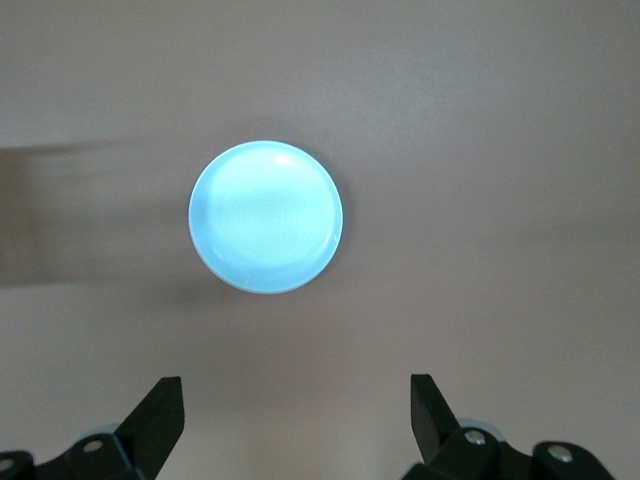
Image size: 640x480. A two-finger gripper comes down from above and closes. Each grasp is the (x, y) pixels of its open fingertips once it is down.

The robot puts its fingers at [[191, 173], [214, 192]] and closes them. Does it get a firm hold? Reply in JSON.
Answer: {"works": true}

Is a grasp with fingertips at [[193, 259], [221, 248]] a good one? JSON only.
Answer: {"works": true}

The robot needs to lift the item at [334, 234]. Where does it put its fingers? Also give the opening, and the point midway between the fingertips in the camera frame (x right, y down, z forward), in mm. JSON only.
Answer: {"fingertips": [[279, 260], [294, 301]], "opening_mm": 57, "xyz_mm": [-45, 51, 492]}

